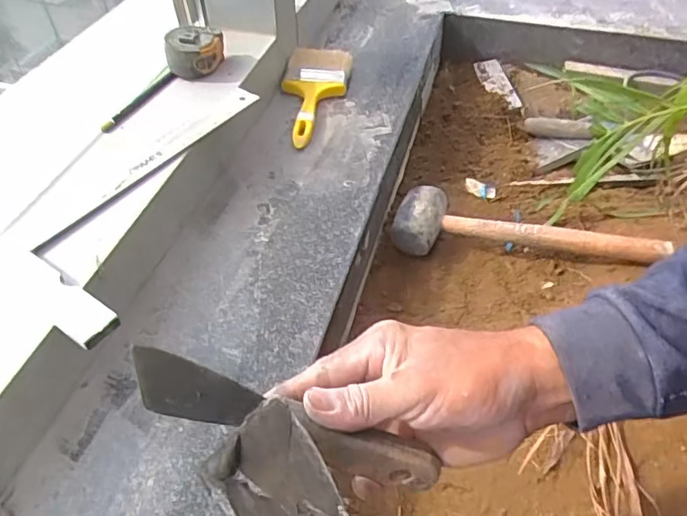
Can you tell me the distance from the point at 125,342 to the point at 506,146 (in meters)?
0.661

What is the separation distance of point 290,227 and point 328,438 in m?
0.386

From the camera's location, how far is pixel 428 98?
0.981 metres

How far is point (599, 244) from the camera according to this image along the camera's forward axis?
637 mm

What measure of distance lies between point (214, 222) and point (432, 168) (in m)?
0.389

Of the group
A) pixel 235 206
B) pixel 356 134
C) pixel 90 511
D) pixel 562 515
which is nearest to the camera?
pixel 90 511

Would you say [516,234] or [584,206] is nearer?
[516,234]

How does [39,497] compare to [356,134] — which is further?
[356,134]

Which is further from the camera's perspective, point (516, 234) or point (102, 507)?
point (516, 234)

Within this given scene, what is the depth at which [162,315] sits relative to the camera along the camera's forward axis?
21.46 inches

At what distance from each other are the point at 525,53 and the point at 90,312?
0.937m

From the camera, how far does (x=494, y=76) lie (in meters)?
1.009

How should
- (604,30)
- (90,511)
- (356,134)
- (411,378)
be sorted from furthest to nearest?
(604,30) → (356,134) → (90,511) → (411,378)

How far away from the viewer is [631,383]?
27.1 centimetres

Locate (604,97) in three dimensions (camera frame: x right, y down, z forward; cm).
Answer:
(36.5, -22.4, 74.1)

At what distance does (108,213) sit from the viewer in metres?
0.535

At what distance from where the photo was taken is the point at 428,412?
0.257 m

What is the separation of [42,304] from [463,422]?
0.377 metres

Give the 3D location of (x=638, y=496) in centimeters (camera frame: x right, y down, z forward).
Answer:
(27.0, 21.8, 48.6)

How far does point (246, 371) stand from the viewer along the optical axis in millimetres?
503

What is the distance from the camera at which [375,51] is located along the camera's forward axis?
2.975 feet

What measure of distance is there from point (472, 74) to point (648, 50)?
12.27 inches

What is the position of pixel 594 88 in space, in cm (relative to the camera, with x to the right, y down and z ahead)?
(35.4, -23.8, 74.6)
